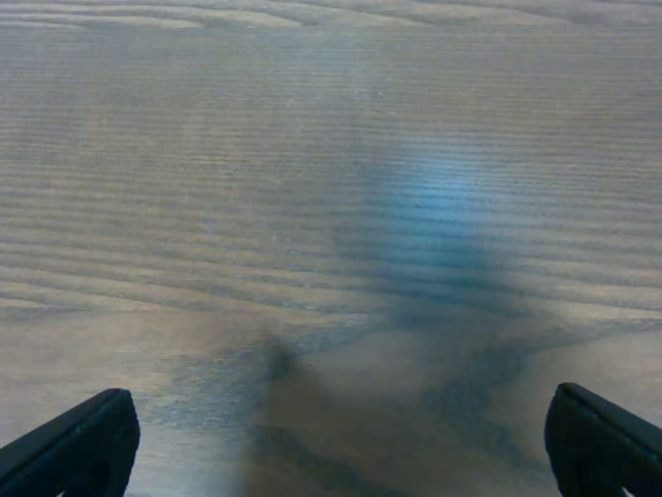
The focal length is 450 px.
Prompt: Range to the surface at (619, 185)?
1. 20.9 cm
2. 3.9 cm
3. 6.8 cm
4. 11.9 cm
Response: 1. 20.9 cm

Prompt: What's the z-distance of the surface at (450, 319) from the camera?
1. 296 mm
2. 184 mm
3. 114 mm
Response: 2. 184 mm

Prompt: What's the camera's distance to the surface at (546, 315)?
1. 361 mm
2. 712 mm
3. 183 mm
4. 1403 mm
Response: 3. 183 mm

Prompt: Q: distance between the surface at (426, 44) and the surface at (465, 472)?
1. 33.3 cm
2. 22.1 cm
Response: 2. 22.1 cm

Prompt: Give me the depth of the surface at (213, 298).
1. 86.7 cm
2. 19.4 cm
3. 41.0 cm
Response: 2. 19.4 cm

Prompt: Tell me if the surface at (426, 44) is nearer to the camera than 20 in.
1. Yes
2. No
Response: 1. Yes

